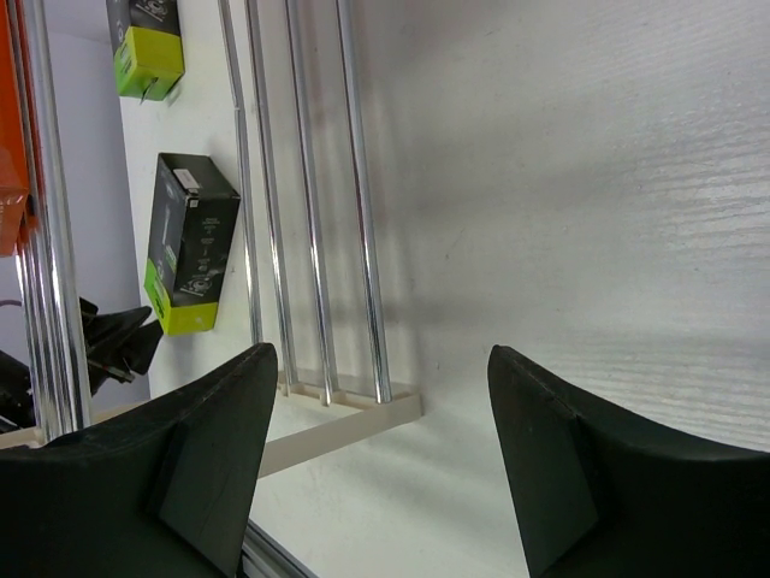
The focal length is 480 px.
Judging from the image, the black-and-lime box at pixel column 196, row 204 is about 20.0 cm long.
